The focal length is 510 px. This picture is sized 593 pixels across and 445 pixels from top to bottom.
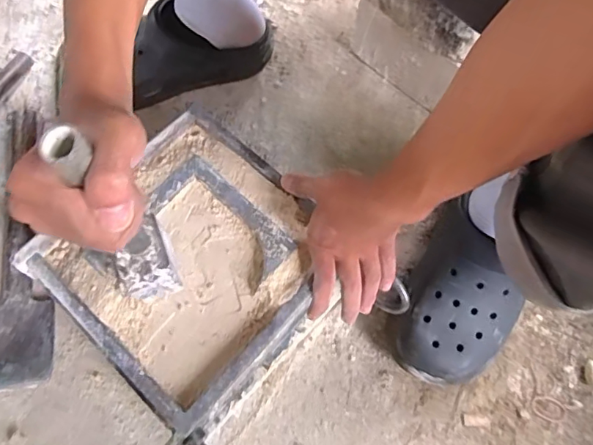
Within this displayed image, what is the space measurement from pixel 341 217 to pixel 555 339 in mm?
339

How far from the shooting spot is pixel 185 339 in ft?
1.532

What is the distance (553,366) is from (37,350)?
1.840 ft

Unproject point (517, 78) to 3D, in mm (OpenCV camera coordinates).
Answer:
(102, -68, 240)

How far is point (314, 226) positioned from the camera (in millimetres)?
451

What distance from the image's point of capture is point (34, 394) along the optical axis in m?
0.552

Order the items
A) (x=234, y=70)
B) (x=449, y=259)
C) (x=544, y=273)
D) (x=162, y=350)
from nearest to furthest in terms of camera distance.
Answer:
1. (x=544, y=273)
2. (x=162, y=350)
3. (x=449, y=259)
4. (x=234, y=70)

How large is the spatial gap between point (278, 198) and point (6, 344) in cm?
33.4

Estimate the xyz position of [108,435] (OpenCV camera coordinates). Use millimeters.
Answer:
(-199, 221, 544)

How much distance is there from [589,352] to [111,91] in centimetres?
56.3

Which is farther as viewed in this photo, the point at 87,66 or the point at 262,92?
the point at 262,92

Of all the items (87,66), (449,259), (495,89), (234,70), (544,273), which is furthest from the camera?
(234,70)

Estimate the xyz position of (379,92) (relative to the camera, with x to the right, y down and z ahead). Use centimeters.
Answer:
(10.9, -17.7, 67.9)

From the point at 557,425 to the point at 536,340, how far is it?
8.6 centimetres

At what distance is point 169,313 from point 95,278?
75 mm

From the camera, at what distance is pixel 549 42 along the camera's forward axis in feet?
0.716

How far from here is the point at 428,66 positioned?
60.9 centimetres

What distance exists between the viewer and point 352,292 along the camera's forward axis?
1.572ft

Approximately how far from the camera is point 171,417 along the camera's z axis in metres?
0.427

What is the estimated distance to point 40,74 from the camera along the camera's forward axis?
681 mm

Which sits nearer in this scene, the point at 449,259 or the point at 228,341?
the point at 228,341

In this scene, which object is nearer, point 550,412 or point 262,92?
point 550,412

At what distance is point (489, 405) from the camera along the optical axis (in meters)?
0.575
